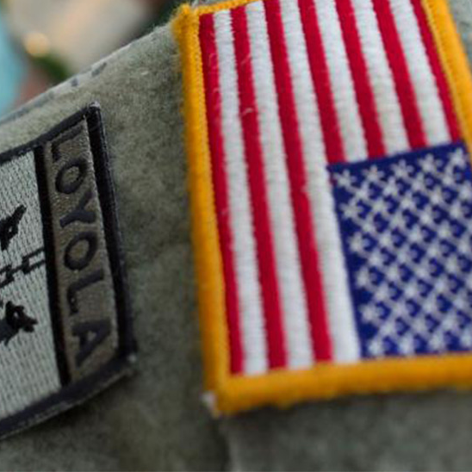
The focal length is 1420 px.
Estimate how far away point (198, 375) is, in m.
0.233
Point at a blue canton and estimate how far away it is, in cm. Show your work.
Position in the image: (419, 256)
Edge pixels: (387, 158), (452, 350)
Size in the image = √((452 - 387)² + (350 - 158)²) = 203 px
Physical size ≈ 3.2 cm
Distance = focal length · physical size / size in the image = 1420 · 3.2 / 203 = 22.4 cm
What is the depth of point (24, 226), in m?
0.259
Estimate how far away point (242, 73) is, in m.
0.251
